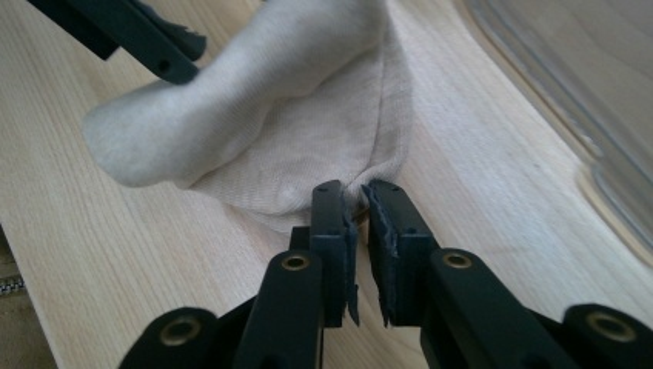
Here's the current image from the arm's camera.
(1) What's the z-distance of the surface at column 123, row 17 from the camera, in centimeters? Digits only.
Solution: 6.8
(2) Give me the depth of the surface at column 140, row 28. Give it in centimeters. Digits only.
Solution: 7.0
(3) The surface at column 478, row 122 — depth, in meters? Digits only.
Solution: 0.122
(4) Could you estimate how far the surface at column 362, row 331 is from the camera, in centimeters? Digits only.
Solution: 11.2
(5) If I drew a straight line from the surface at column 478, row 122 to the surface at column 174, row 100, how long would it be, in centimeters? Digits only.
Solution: 10.1
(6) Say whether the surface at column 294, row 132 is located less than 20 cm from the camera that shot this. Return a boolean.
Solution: true
